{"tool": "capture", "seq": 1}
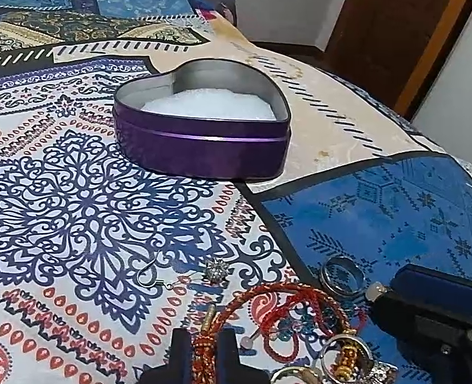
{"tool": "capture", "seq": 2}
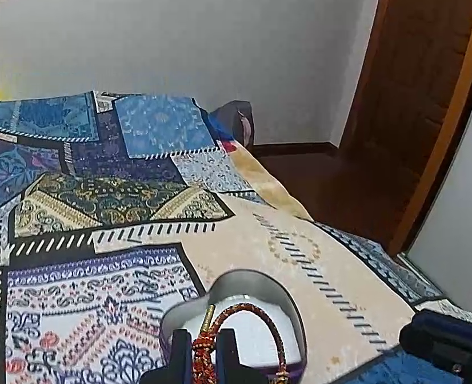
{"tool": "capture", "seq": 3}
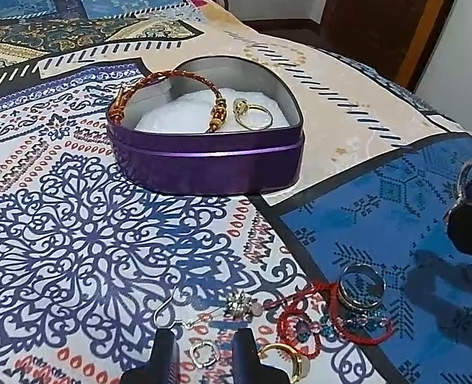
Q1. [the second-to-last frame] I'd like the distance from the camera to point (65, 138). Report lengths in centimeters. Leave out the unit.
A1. 66.2

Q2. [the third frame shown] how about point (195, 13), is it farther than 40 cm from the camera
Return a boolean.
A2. true

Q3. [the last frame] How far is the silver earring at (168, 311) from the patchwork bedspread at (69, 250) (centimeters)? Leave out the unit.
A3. 5.6

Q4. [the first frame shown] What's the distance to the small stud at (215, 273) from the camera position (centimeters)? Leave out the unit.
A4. 14.4

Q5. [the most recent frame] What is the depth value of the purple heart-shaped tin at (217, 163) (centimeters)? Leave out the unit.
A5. 15.9

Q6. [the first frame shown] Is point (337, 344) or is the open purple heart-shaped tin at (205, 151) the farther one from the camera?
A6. open purple heart-shaped tin at (205, 151)

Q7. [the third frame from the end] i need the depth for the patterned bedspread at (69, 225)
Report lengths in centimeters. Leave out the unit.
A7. 14.8

